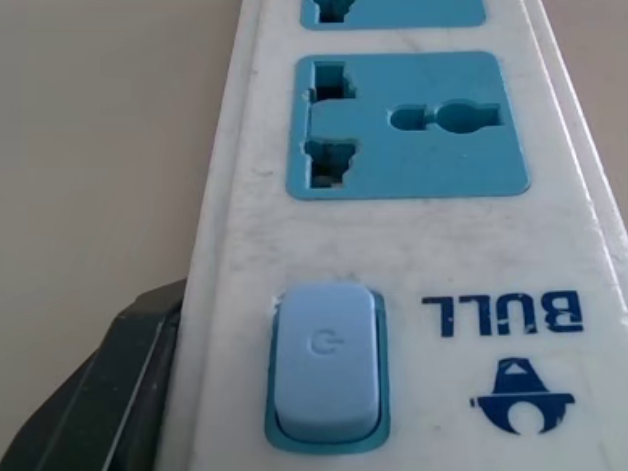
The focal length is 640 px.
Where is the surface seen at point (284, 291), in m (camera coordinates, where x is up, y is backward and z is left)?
(-0.006, -0.074, 0.003)

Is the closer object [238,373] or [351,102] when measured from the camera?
[238,373]

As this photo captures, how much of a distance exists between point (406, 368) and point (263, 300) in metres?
0.018

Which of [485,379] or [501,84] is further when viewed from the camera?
[501,84]

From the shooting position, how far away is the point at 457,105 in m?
0.092

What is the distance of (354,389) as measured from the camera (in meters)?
0.063

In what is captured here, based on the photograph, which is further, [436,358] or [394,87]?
[394,87]

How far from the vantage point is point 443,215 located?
0.259 feet

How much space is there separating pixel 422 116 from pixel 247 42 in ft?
0.117

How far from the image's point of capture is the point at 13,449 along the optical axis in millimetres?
62

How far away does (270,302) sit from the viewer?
7.3 centimetres

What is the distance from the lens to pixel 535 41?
103mm

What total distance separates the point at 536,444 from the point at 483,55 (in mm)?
62

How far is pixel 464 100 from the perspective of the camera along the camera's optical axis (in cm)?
9.2

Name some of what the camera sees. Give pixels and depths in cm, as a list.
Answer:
- strip (410, 179): 8.4 cm

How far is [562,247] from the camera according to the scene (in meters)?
0.074

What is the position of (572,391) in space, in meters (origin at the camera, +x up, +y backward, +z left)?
(-0.016, -0.064, -0.026)
